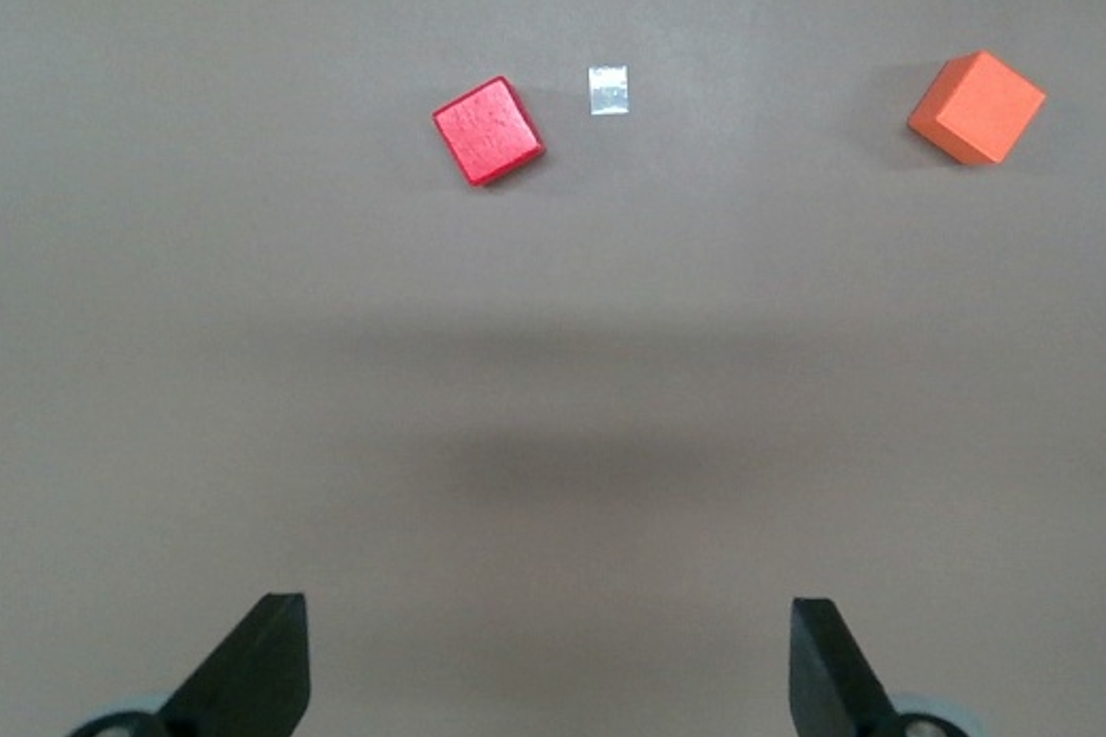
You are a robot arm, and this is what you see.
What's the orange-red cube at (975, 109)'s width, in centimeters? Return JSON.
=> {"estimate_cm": 6}
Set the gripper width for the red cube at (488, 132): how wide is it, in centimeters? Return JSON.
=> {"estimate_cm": 5}
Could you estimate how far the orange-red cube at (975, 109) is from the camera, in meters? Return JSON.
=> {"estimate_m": 0.49}
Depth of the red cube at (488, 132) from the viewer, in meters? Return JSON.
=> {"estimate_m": 0.49}
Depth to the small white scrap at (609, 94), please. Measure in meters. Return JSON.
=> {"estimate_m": 0.53}
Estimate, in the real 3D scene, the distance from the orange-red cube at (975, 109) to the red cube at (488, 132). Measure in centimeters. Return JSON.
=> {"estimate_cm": 29}
